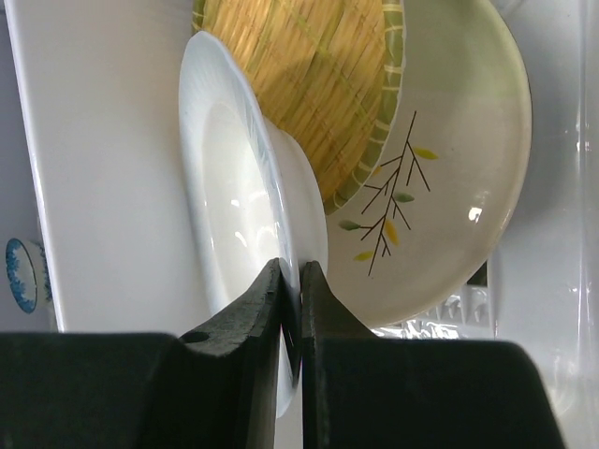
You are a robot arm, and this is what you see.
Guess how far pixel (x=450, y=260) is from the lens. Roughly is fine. 0.19 m
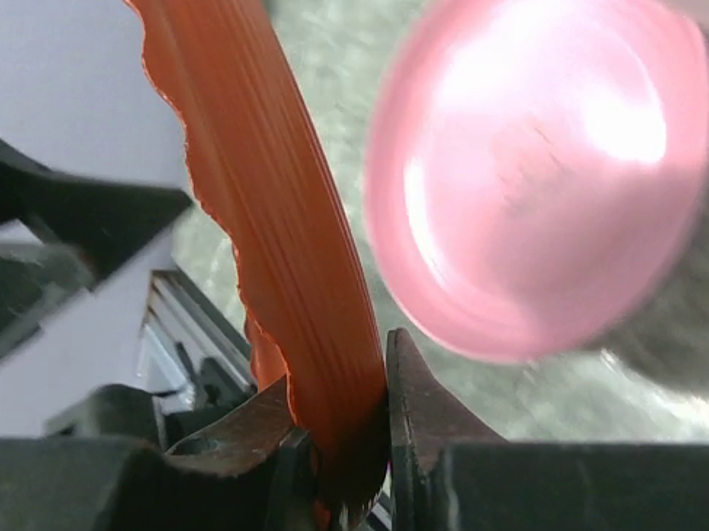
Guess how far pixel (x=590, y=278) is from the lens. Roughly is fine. 0.26 m
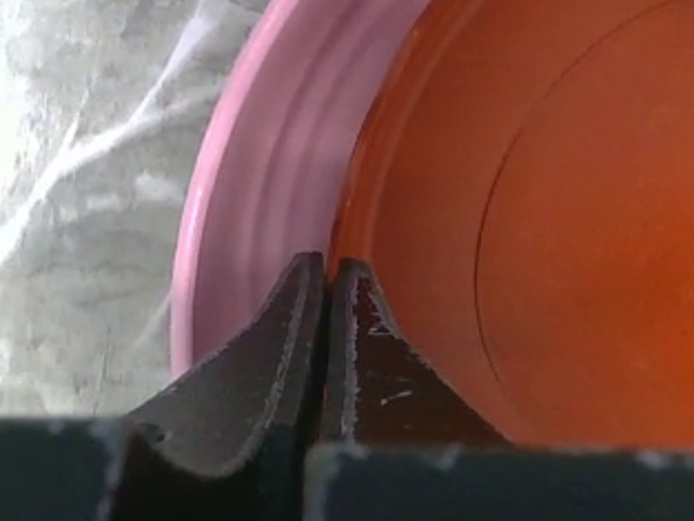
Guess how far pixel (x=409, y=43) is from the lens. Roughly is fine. 0.15 m
